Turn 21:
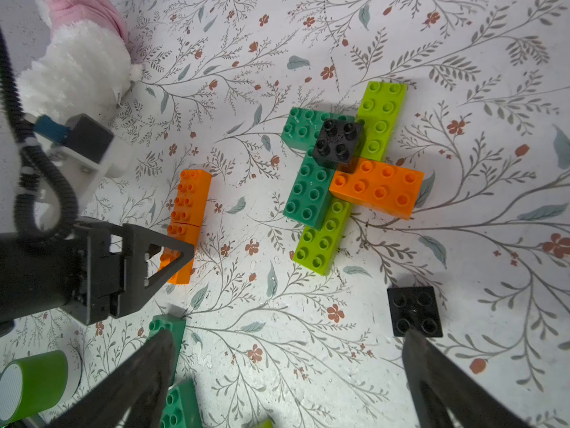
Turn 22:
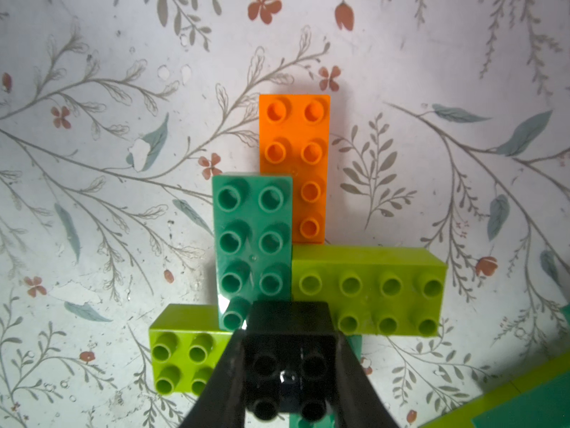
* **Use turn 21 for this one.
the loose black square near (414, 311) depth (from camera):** 172 millimetres
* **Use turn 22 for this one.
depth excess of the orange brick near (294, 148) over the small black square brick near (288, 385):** 24 millimetres
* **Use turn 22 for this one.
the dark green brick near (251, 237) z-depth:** 96 millimetres
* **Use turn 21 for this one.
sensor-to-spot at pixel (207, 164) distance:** 318 millimetres
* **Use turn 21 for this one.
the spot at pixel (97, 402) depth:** 64 millimetres
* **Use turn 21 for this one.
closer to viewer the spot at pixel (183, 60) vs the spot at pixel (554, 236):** The spot at pixel (554, 236)
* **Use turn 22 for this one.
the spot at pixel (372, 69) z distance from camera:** 117 millimetres
